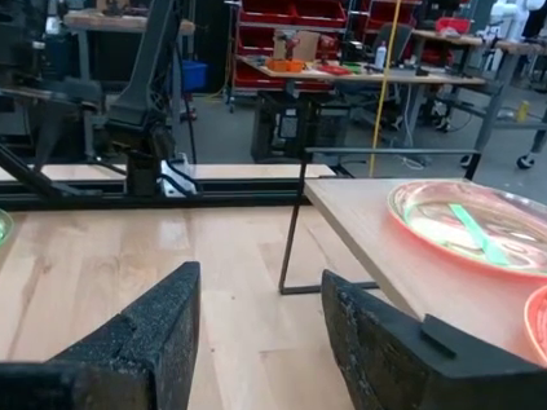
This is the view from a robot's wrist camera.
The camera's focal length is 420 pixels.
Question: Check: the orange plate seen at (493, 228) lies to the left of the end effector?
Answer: no

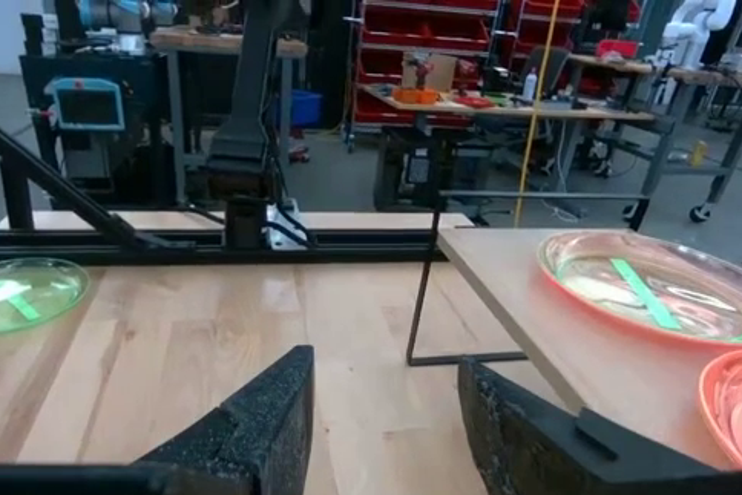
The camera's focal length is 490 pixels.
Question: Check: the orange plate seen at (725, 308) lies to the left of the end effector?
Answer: no

